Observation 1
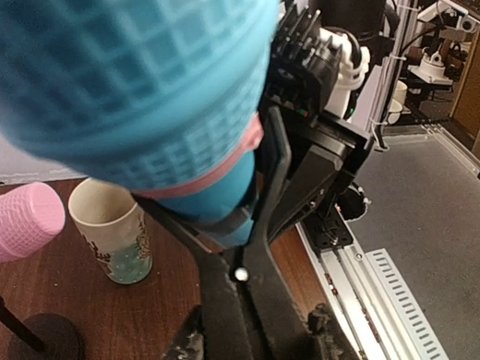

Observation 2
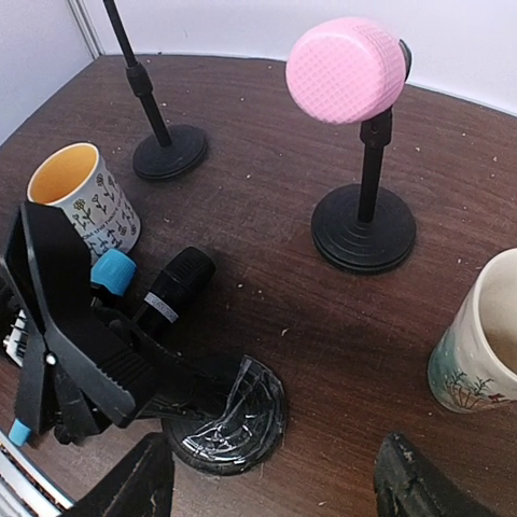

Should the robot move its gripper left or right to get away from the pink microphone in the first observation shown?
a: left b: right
b
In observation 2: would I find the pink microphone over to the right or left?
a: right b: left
a
